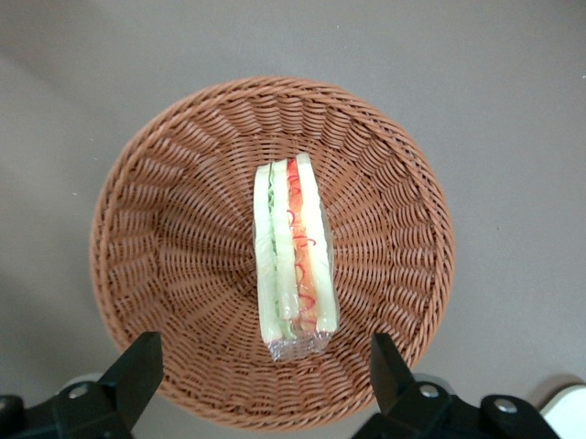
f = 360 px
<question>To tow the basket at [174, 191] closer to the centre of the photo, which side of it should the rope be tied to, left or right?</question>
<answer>Right.</answer>
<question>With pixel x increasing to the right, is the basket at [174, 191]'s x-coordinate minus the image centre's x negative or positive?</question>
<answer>Negative.</answer>
